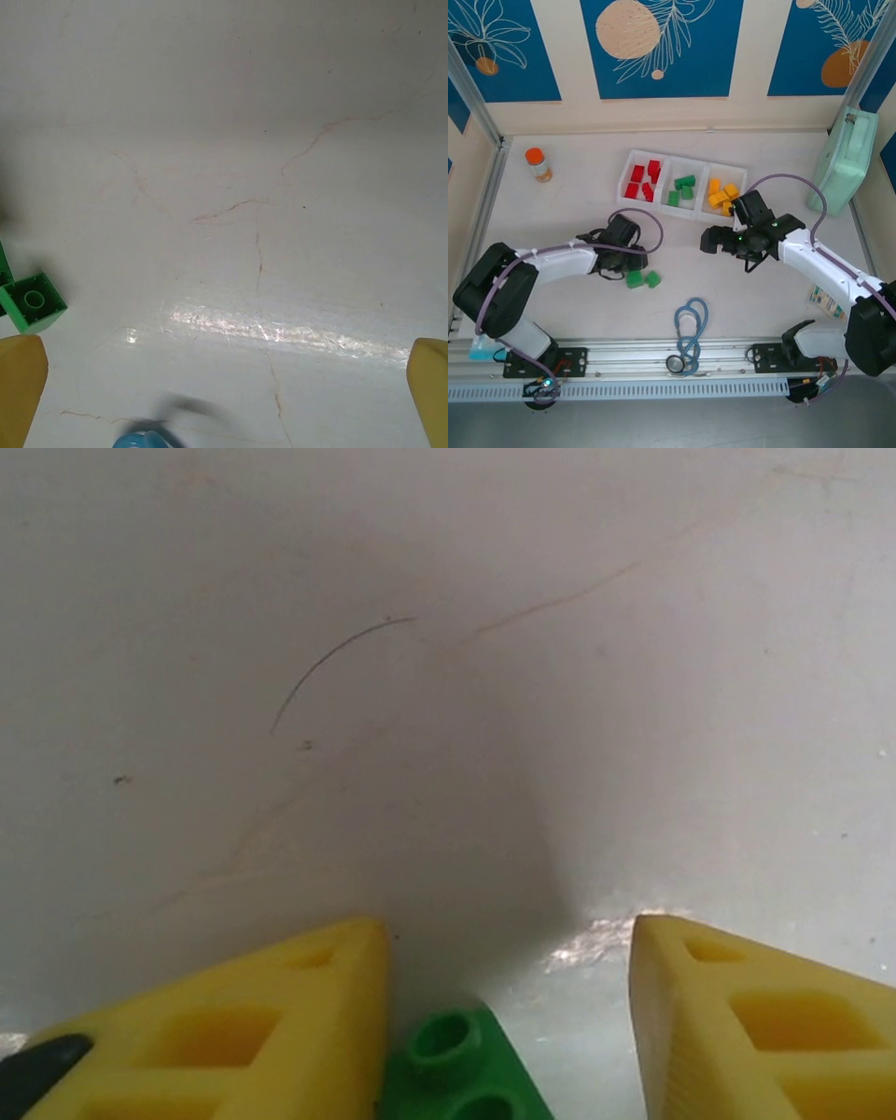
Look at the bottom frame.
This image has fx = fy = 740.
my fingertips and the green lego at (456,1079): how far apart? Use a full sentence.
The gap from the gripper tips to the green lego at (456,1079) is around 1.6 cm.
